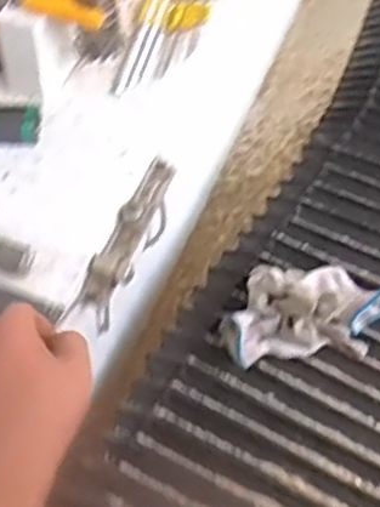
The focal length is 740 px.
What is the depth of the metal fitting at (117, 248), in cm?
78.0
